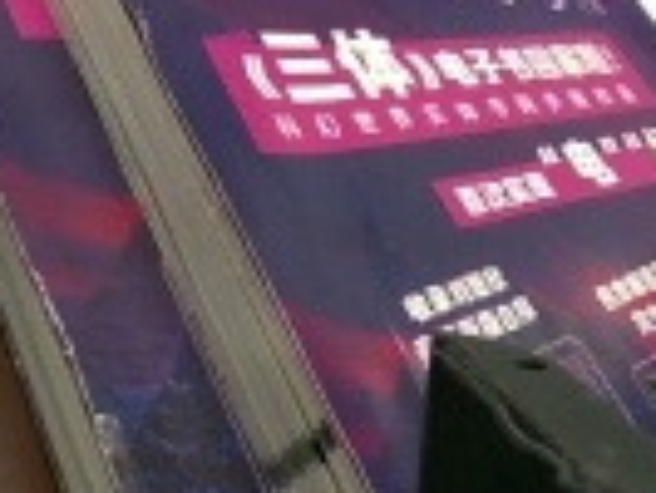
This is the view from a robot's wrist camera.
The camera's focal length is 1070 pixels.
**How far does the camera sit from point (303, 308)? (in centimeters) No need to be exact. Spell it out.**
fifteen centimetres

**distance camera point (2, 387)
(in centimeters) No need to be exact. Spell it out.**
thirteen centimetres

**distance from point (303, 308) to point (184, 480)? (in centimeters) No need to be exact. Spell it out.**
three centimetres

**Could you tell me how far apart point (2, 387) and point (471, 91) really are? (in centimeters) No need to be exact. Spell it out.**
twelve centimetres

